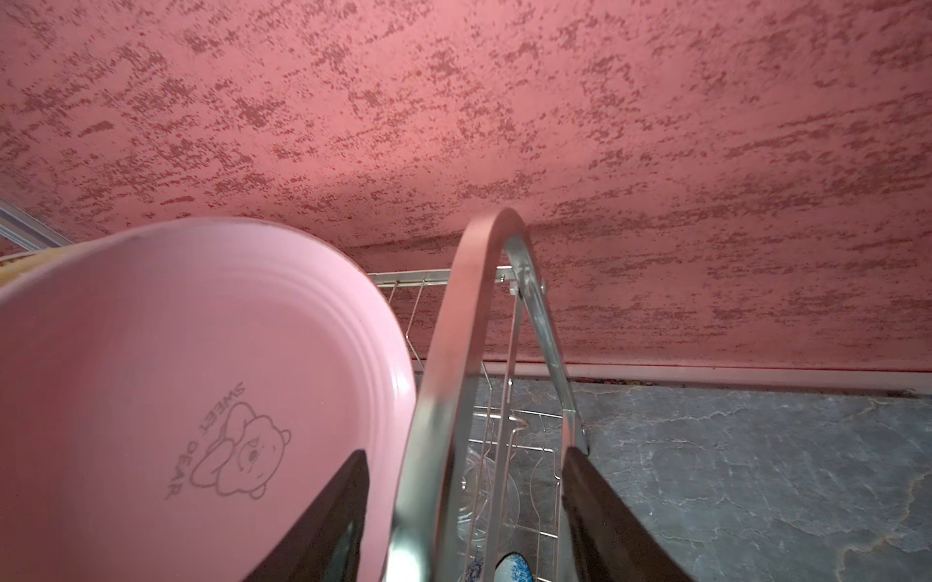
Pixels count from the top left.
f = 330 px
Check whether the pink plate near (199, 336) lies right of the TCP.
no
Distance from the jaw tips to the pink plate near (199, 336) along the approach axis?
about 5.8cm
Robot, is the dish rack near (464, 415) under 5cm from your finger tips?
yes
